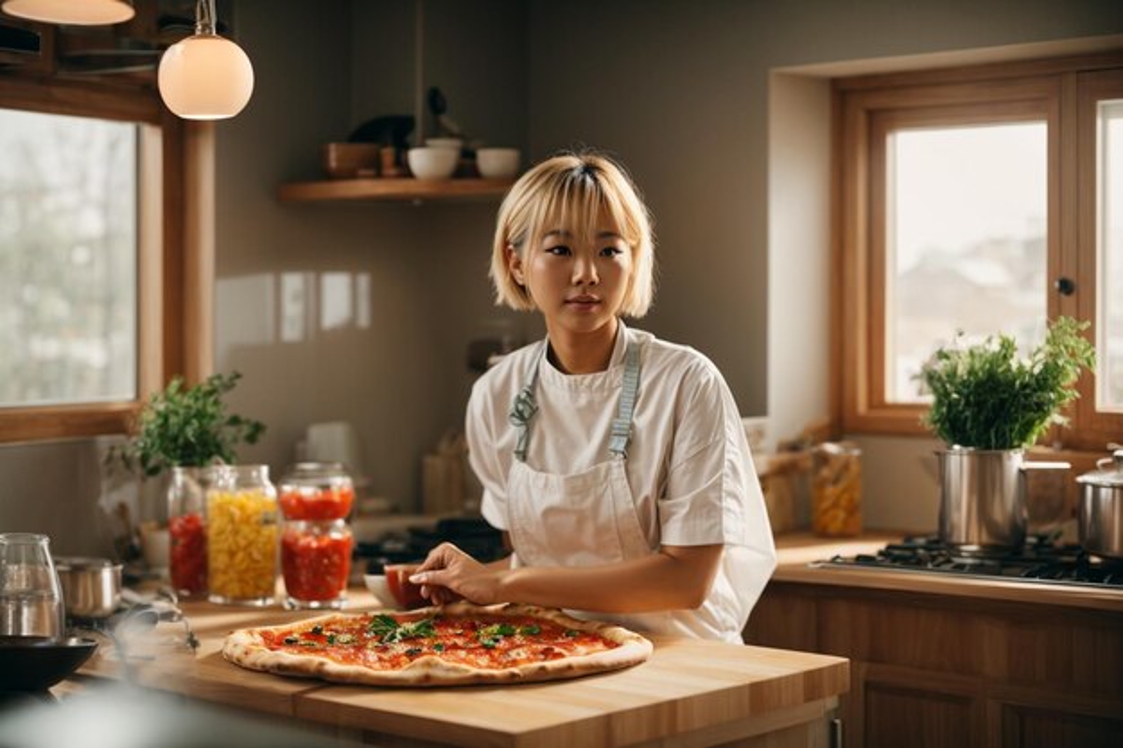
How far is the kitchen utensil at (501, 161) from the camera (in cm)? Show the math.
Endpoints: (475, 163), (520, 163)
Physical size ≈ 11.7 cm
Apparent size = 520 − 475 = 45 px
Focal length ≈ 1700 px
Distance from the camera = focal length × physical size ÷ apparent size = 1700 × 11.7 ÷ 45 = 442.0 cm
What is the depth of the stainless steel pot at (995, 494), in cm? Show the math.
Endpoints: (938, 499), (1068, 499)
Physical size ≈ 30.6 cm
Apparent size = 1068 − 938 = 130 px
Distance from the camera = focal length × physical size ÷ apparent size = 1700 × 30.6 ÷ 130 = 400.2 cm
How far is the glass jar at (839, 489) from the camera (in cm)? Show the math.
Endpoints: (835, 441), (837, 537)
Physical size ≈ 25.1 cm
Apparent size = √((837 − 835)² + (537 − 441)²) = 96 px
Distance from the camera = focal length × physical size ÷ apparent size = 1700 × 25.1 ÷ 96 = 444.5 cm
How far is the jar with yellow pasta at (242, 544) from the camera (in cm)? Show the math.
Endpoints: (242, 465), (242, 605)
Physical size ≈ 30.6 cm
Apparent size = 605 − 465 = 140 px
Distance from the camera = focal length × physical size ÷ apparent size = 1700 × 30.6 ÷ 140 = 371.6 cm
